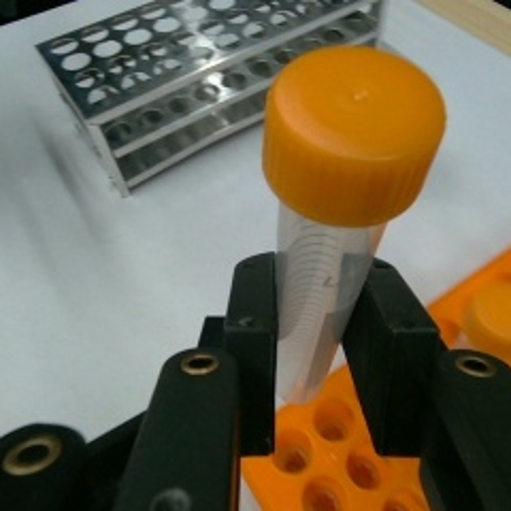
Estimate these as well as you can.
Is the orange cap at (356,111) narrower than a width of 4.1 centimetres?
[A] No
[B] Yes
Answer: [B]
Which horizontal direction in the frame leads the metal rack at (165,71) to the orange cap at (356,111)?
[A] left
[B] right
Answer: [B]
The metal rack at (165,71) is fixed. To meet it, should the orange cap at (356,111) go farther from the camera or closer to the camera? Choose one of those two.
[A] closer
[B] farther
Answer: [B]
